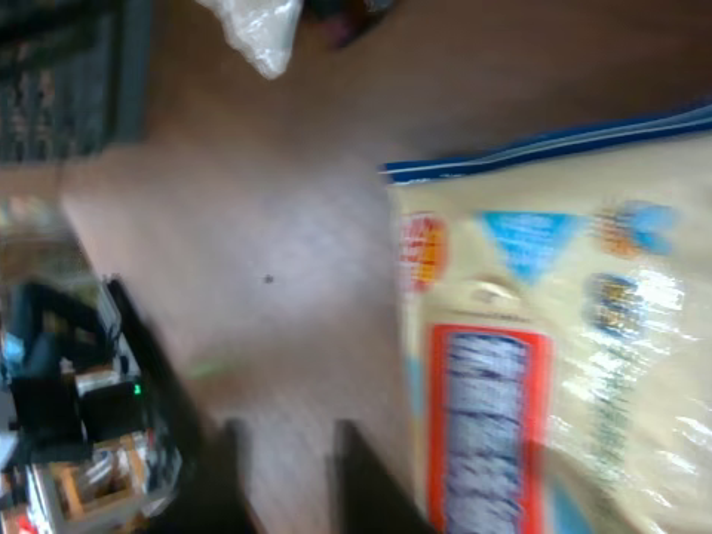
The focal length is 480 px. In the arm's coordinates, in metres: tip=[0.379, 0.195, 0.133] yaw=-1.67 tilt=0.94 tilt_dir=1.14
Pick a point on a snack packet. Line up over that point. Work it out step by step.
Snack packet: at (580, 272)
Going straight down, the gripper lands at: (588, 321)
Gap right in the picture ≈ -0.004 m
Gap up in the picture ≈ 0.019 m
Picture right, in the arm's axes = (cos(yaw), sin(yaw)) = (cos(-1.67), sin(-1.67)) = (-0.099, -0.995)
Picture up, in the arm's axes = (-sin(yaw), cos(yaw)) = (0.995, -0.099)
Move = gap right * picture right + gap up * picture up = -0.004 * (-0.099, -0.995) + 0.019 * (0.995, -0.099) = (0.019, 0.002) m
New position = tip + move = (0.379, 0.195) + (0.019, 0.002) = (0.398, 0.197) m
Distance to move = sqrt(0.019^2 + 0.002^2) = 0.019 m
Lined up already (within 0.02 m)? 0.019 < 0.02, so yes
